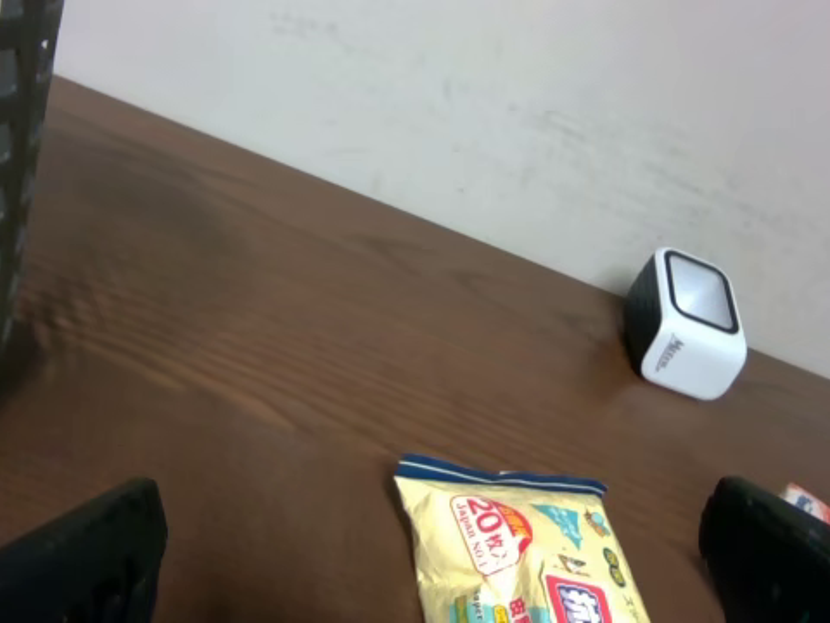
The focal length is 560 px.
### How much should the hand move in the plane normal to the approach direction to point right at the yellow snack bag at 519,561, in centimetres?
4.3 cm right and 13.9 cm down

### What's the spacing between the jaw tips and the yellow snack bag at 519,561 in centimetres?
18.1 cm

